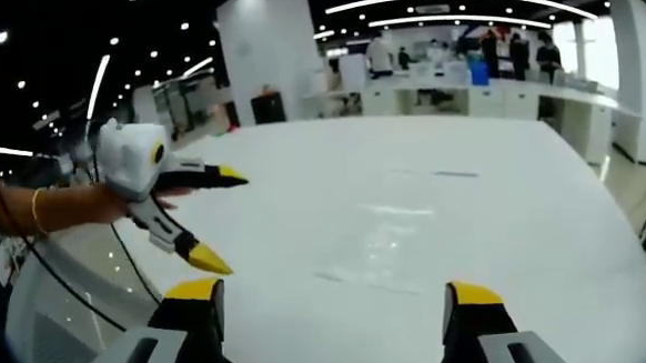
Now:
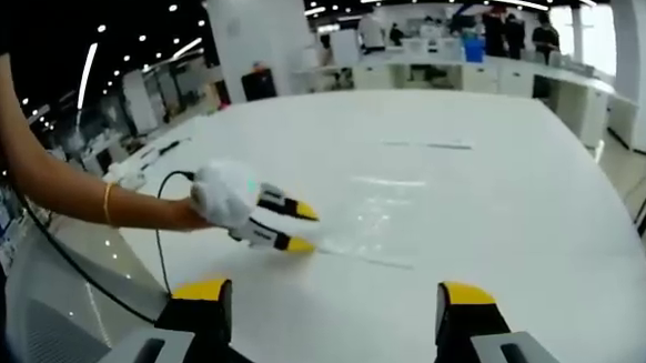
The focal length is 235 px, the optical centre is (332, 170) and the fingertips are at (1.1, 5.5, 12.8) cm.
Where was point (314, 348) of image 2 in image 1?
out of view
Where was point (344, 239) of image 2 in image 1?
[350, 266]
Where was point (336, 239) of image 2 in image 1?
[342, 266]
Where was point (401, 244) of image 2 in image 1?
[406, 271]
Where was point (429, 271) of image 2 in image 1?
[435, 293]
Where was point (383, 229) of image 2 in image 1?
[389, 256]
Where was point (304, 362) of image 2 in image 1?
out of view
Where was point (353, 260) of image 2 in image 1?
[359, 286]
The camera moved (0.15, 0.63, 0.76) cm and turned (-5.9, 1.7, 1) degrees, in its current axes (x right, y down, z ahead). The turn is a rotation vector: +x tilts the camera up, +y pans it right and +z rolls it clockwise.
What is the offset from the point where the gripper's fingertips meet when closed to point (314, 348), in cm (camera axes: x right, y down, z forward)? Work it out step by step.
Match in image 1: out of view, so can't triangulate
Depth ≈ 21.8 cm
Right of the camera ≈ -2.1 cm
Down from the camera ≈ 20.9 cm
Offset = (right, down, depth) - fingertips = (-2.1, 20.9, 21.8) - (1.1, 5.5, 12.8) = (-3.2, 15.4, 9.0) cm
Between the fingers? no
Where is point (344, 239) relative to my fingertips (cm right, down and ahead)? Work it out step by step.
Match in image 1: (350, 266)
Lens distortion: small
Corrected for the turn = (350, 266) rotated by (5.9, -1.7, -1) degrees = (344, 238)
Parallax in y = 238 - 239 = -1 px, too small to triangulate
Depth ≈ 36.7 cm
Right of the camera ≈ 2.0 cm
Down from the camera ≈ 11.1 cm
Offset = (right, down, depth) - fingertips = (2.0, 11.1, 36.7) - (1.1, 5.5, 12.8) = (0.9, 5.6, 23.9) cm
Between the fingers? no
